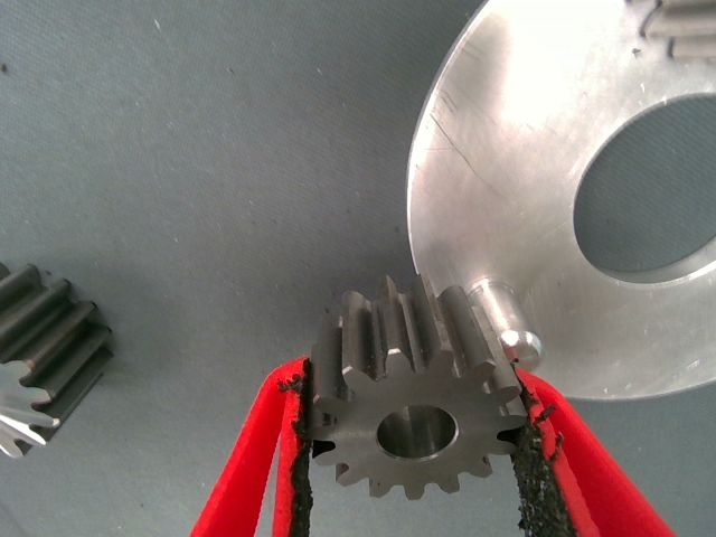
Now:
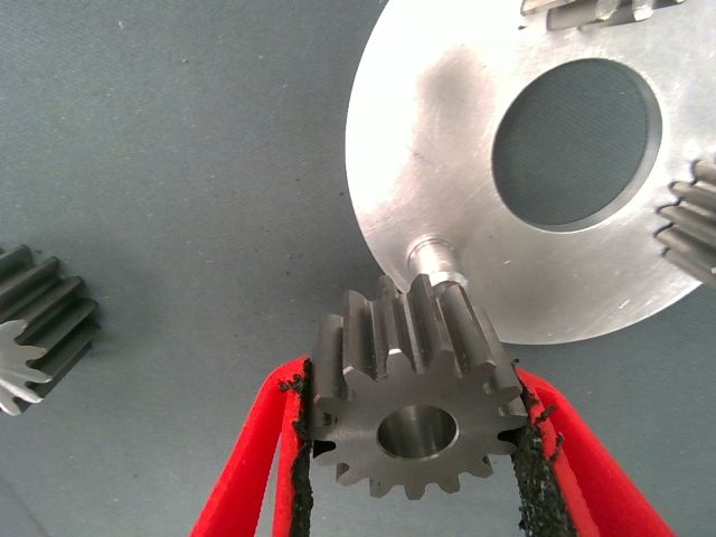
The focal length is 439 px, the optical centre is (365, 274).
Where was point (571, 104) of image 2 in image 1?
[669, 145]
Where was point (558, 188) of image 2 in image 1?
[640, 236]
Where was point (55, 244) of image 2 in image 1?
[67, 265]
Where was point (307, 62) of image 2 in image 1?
[372, 79]
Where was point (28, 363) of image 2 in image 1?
[33, 405]
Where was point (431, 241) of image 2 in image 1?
[491, 284]
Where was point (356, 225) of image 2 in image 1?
[411, 265]
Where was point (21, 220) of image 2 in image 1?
[30, 238]
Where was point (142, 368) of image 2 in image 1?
[157, 399]
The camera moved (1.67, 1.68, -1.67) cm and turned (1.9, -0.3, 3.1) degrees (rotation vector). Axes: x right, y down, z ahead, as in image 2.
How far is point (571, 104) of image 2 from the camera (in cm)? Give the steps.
In image 1: (669, 145)
Lens distortion: small
Corrected for the turn = (669, 145) rotated by (-1.9, 0.3, -3.1) degrees = (662, 144)
Shift in x = 662 - 571 = 91 px
Pixels from centre = 662 - 365 = 297 px
Depth = (focal length · move right - pixels from centre · move ahead) / shift = (439 · 1.67 - 297 · (-1.67)) / 91 = (733.13 - (-495.99)) / 91 = 1229.12 / 91 = 13.5 cm
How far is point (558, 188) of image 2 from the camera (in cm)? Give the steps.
In image 1: (640, 236)
Lens distortion: small
Corrected for the turn = (640, 236) rotated by (-1.9, 0.3, -3.1) degrees = (640, 236)
Shift in x = 640 - 558 = 82 px
Pixels from centre = 640 - 365 = 275 px
Depth = (focal length · move right - pixels from centre · move ahead) / shift = (439 · 1.67 - 275 · (-1.67)) / 82 = (733.13 - (-459.25)) / 82 = 1192.38 / 82 = 14.5 cm
